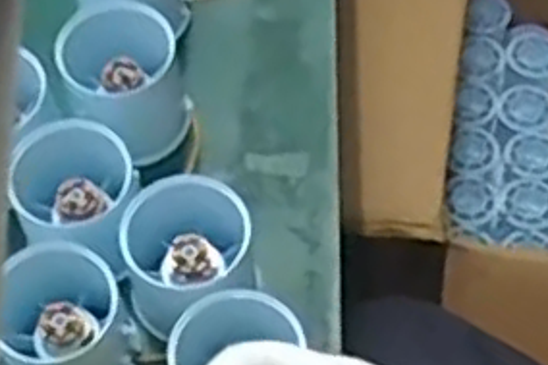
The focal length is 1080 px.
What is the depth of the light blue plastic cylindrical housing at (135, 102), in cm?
47.5
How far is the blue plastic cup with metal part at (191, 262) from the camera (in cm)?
44.4
